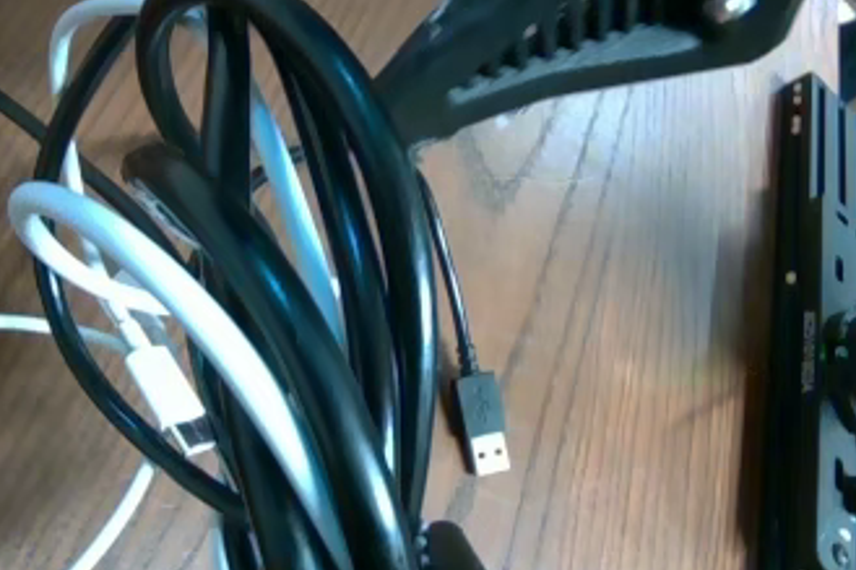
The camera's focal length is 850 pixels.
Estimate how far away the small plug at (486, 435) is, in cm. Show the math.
True size ~ 3.5 cm
Opposite edges: (472, 372), (495, 471)
Size in pixels = sqrt((495 - 472)**2 + (471 - 372)**2) = 102 px
Depth = focal length * true size / size in pixels = 850 * 3.5 / 102 = 29.2 cm
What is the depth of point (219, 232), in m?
0.08
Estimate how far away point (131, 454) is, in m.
0.22
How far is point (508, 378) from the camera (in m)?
0.31
